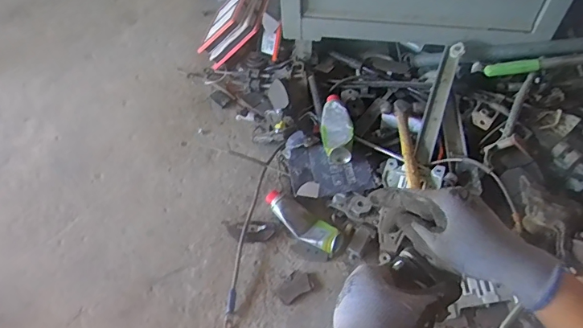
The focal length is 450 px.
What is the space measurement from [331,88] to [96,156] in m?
0.649

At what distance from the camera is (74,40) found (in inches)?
55.60

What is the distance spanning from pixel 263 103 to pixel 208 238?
0.408 metres

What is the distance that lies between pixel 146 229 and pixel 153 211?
0.047 metres

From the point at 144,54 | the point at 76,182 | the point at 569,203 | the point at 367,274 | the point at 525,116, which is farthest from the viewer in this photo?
the point at 144,54

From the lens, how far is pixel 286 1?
1.142 m

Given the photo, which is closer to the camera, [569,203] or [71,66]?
[569,203]

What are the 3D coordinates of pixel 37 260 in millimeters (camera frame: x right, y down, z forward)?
(-572, 217, 1026)

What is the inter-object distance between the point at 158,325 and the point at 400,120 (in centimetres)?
70.2

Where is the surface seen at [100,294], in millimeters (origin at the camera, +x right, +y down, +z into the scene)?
(-408, 279, 967)

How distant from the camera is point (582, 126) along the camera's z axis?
3.316ft

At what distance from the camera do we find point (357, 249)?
3.292ft

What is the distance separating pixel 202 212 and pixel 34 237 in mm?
382

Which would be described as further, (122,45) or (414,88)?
(122,45)

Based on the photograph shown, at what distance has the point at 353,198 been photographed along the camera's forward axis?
40.30 inches

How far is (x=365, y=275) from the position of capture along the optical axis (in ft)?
1.314

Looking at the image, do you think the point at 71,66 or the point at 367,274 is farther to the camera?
the point at 71,66

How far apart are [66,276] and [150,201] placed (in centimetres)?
24.2

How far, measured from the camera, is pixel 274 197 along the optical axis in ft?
3.488

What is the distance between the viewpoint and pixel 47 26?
1.436 metres

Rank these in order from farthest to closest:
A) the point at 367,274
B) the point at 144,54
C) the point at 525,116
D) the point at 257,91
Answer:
1. the point at 144,54
2. the point at 257,91
3. the point at 525,116
4. the point at 367,274

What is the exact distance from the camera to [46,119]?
126.2 centimetres

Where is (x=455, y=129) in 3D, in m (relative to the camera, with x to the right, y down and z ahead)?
(0.384, -0.082, 1.046)
